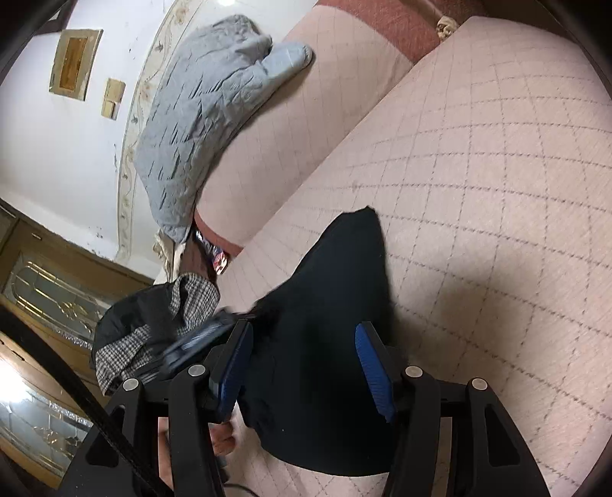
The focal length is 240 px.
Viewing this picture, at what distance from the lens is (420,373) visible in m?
0.07

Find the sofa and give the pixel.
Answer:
[497, 172]

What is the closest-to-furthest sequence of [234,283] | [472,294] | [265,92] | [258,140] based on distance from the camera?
[472,294] → [265,92] → [258,140] → [234,283]

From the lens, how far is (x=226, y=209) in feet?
1.88

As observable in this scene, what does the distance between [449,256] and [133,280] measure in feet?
5.25

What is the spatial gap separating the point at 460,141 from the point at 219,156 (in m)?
0.49

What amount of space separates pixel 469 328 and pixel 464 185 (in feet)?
0.35

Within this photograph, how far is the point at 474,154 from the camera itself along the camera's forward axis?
0.14m

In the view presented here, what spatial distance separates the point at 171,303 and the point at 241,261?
12.77 inches

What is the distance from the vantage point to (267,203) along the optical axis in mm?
533

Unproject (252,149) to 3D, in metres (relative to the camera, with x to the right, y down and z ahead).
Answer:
(-0.103, -0.238, 0.442)

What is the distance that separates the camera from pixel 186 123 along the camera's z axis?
0.39m

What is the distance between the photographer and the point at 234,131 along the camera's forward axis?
428mm

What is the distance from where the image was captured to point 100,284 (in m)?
1.05

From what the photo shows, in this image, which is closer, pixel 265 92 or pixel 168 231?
pixel 265 92

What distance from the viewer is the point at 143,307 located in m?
0.64

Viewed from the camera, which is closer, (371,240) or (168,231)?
(371,240)

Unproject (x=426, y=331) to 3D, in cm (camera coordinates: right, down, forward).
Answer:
(8.3, 4.5, 13.7)
